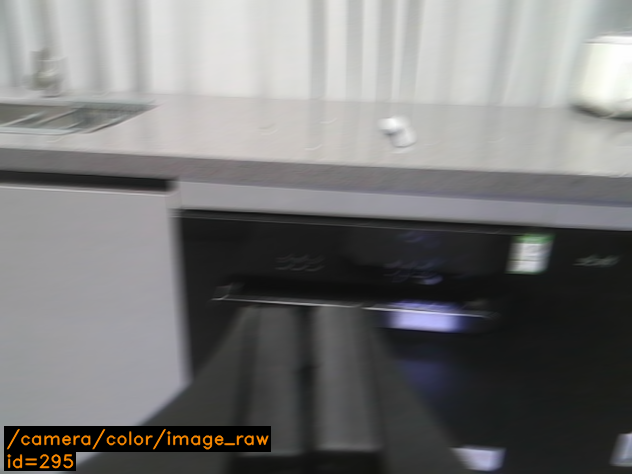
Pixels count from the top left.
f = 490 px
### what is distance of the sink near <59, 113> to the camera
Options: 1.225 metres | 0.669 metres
1.225 metres

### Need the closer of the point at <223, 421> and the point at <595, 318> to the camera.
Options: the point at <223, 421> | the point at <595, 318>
the point at <223, 421>

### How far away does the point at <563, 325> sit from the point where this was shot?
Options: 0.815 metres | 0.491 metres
0.815 metres

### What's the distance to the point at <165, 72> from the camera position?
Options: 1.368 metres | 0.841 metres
1.368 metres

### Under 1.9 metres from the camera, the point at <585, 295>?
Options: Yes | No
Yes

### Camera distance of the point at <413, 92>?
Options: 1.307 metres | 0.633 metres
1.307 metres

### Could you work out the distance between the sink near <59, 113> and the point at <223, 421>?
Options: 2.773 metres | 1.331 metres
1.331 metres

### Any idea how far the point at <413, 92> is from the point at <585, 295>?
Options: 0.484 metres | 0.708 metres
0.708 metres

